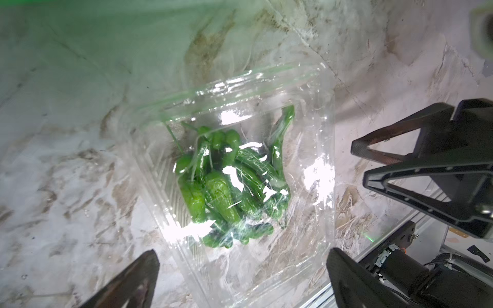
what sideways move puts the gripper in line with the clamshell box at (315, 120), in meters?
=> right 0.082
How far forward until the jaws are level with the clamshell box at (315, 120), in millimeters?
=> 134
